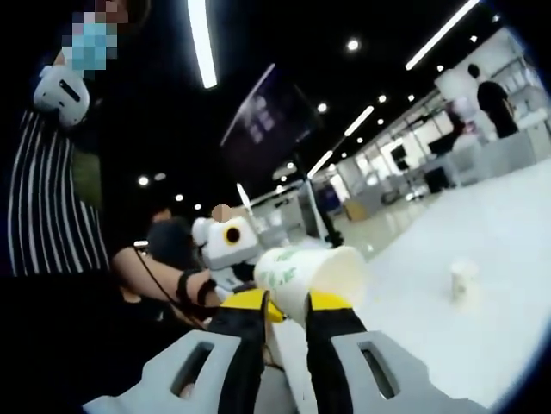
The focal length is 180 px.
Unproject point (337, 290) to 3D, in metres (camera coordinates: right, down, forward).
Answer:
(0.038, 0.059, 0.121)

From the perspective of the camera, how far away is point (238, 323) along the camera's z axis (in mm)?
72

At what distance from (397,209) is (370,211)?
881 millimetres

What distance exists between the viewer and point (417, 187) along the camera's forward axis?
170.95 inches

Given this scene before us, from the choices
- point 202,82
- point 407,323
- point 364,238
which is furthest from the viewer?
point 364,238

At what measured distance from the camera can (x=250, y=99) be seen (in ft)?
2.228

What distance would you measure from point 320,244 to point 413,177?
5389 mm

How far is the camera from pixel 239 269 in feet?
0.807

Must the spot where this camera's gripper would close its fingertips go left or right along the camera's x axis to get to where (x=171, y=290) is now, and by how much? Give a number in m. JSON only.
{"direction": "left", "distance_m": 0.248}

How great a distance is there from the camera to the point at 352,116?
403.1 centimetres

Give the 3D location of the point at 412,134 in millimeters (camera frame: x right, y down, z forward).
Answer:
(4149, -2422, 4501)

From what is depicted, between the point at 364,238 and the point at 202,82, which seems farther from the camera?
the point at 364,238

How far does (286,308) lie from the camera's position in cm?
13.0

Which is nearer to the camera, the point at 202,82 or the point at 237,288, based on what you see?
the point at 237,288

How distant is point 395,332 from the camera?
258mm

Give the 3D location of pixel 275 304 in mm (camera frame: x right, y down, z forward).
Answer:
(-8, 81, 143)

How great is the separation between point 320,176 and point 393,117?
3.370 meters

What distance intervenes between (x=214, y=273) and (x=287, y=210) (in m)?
6.221

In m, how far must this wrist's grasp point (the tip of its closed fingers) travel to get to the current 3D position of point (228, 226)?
0.145

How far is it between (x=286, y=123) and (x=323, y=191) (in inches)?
232.31

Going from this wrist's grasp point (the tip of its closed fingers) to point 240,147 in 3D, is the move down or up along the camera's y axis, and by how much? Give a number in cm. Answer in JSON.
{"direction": "up", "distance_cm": 37.1}

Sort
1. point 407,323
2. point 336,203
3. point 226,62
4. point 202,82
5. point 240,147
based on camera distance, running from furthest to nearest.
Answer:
point 336,203 > point 226,62 > point 202,82 > point 240,147 > point 407,323

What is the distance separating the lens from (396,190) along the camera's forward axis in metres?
4.940

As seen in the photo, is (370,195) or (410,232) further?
(370,195)

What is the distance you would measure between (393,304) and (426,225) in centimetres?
50.9

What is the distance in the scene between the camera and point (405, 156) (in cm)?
378.9

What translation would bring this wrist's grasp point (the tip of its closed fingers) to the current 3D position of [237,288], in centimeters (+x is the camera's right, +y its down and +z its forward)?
(-6.1, 2.7, 4.7)
